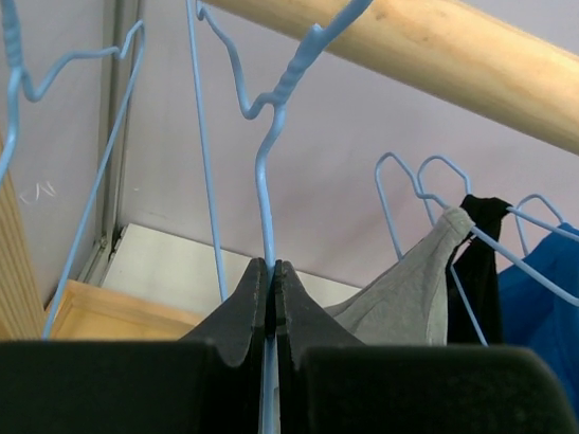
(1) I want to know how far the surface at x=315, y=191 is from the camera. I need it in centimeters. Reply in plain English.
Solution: The surface at x=315, y=191 has a depth from the camera of 62.2 cm.
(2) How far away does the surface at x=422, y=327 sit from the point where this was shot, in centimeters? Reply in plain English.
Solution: The surface at x=422, y=327 is at a depth of 30.9 cm.
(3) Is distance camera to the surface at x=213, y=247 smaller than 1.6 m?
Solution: yes
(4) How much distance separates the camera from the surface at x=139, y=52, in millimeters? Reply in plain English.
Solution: Measured from the camera, the surface at x=139, y=52 is 459 mm away.
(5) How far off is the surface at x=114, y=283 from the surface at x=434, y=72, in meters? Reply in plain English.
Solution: Going straight from the surface at x=434, y=72 to the surface at x=114, y=283 covers 0.611 m.
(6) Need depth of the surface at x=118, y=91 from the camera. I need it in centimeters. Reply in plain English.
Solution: Seen from the camera, the surface at x=118, y=91 lies at a depth of 49.0 cm.
